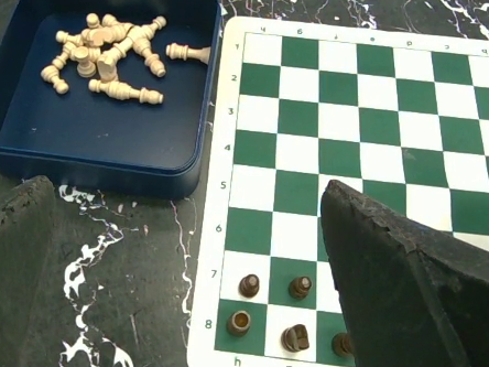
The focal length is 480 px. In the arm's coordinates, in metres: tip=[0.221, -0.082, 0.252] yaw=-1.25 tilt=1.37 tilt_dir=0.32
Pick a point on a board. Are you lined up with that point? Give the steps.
Board: pixel (431, 119)
Going straight down, the gripper lands at: (186, 304)
Offset right in the picture ≈ 0.223 m
Offset up in the picture ≈ 0.160 m
Picture right, in the arm's axes = (cos(yaw), sin(yaw)) = (cos(-1.25), sin(-1.25)) = (0.315, -0.949)
Picture up, in the arm's axes = (-sin(yaw), cos(yaw)) = (0.949, 0.315)
Move = offset right · picture right + offset up · picture up = 0.223 · (0.315, -0.949) + 0.160 · (0.949, 0.315) = (0.222, -0.161) m
Goal = tip + move = (0.221, -0.082) + (0.222, -0.161) = (0.443, -0.243) m
Distance to move = √(0.222² + (-0.161)²) = 0.274 m
Lined up (within 0.02 m)? 0.274 ≥ 0.02, so no
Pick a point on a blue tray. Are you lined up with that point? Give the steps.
Blue tray: pixel (80, 138)
Going straight down, the gripper lands at: (186, 304)
Offset right in the picture ≈ -0.095 m
Offset up in the picture ≈ 0.139 m
Picture right, in the arm's axes = (cos(yaw), sin(yaw)) = (cos(-1.25), sin(-1.25)) = (0.315, -0.949)
Picture up, in the arm's axes = (-sin(yaw), cos(yaw)) = (0.949, 0.315)
Move = offset right · picture right + offset up · picture up = -0.095 · (0.315, -0.949) + 0.139 · (0.949, 0.315) = (0.102, 0.134) m
Goal = tip + move = (0.221, -0.082) + (0.102, 0.134) = (0.323, 0.052) m
Distance to move = √(0.102² + 0.134²) = 0.168 m
Lined up (within 0.02 m)? 0.168 ≥ 0.02, so no
